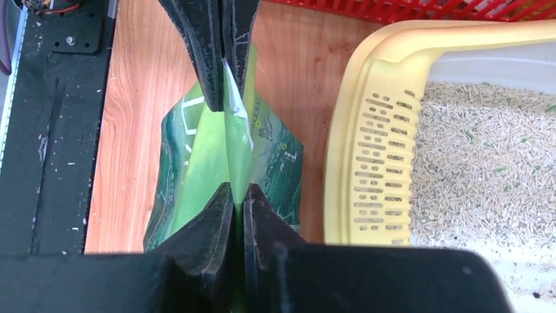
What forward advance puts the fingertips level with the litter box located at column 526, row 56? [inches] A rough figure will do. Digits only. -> 8
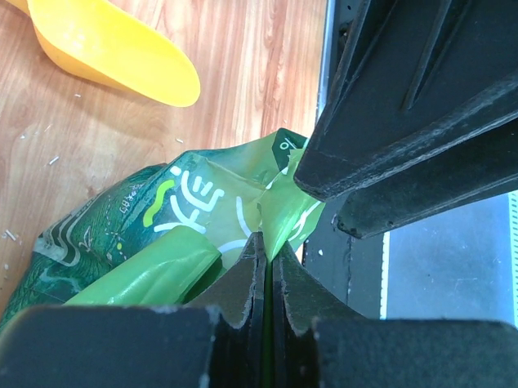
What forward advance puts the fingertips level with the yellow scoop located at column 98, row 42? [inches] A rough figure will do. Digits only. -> 7
